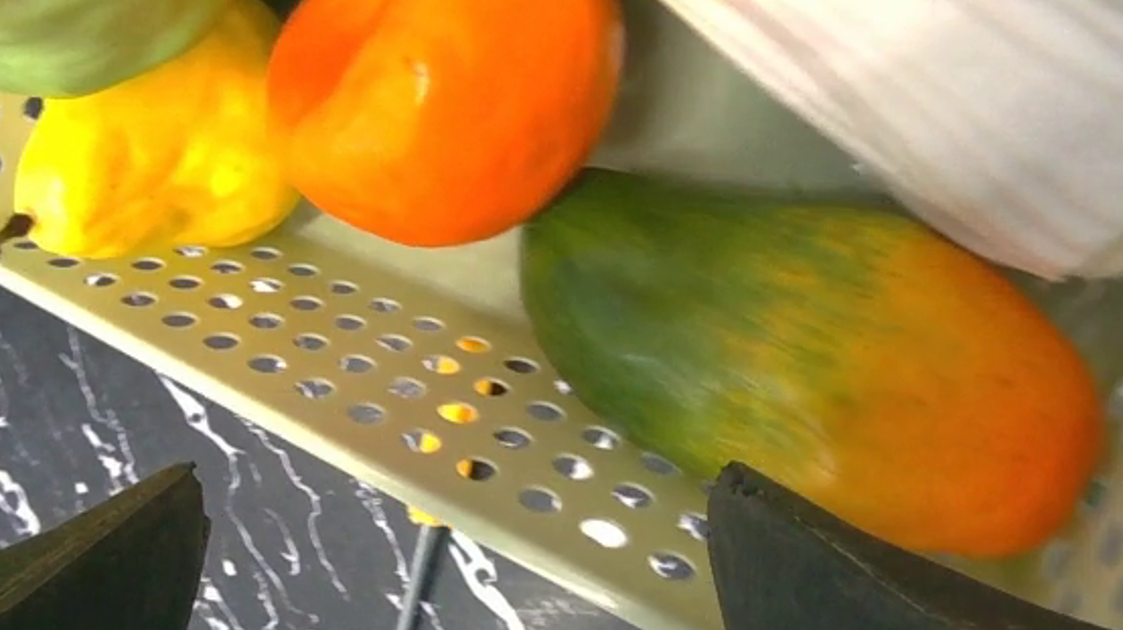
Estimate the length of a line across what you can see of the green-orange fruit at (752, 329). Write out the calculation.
Actual size: about 11.5 cm
Edge pixels: (521, 251), (1101, 448)
Size in the image = sqrt((1101 - 521)^2 + (448 - 251)^2) = 613 px
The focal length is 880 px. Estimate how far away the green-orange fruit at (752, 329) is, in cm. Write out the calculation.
Distance from the camera = focal length * actual size / size in the image = 880 * 11.5 / 613 = 16.5 cm
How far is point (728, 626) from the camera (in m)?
0.135
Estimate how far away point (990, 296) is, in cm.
15.2
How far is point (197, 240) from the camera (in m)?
0.244
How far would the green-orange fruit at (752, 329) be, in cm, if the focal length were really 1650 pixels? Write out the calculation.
Distance from the camera = focal length * actual size / size in the image = 1650 * 11.5 / 613 = 31.0 cm
